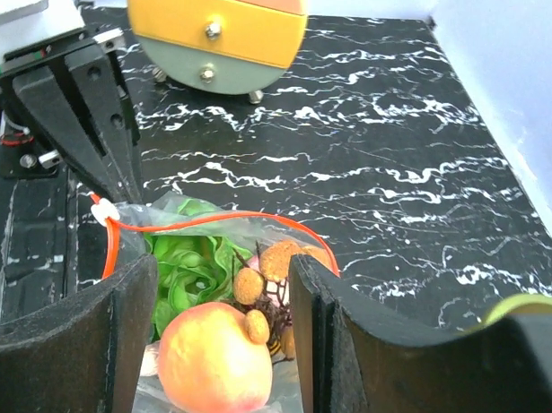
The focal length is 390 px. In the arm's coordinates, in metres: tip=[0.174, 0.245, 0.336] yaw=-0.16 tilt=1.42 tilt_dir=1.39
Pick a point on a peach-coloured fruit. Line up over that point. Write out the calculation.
Peach-coloured fruit: pixel (215, 366)
Where the gripper would land: (198, 331)
Offset right in the image ≈ 0.011 m
Offset up in the image ≈ -0.020 m
Image right, in the arm's axes = (cos(yaw), sin(yaw)) = (cos(-0.16), sin(-0.16)) = (0.987, -0.159)
Image up, in the arm's axes = (-sin(yaw), cos(yaw)) = (0.159, 0.987)
Move = offset right * image right + offset up * image up = 0.011 * (0.987, -0.159) + (-0.020) * (0.159, 0.987) = (0.008, -0.021) m
Goal = tip + move = (0.174, 0.245) + (0.008, -0.021) = (0.182, 0.224) m
Length of the move = sqrt(0.008^2 + (-0.021)^2) = 0.022 m
Lined up before moving (within 0.02 m)? 0.022 >= 0.02, so no
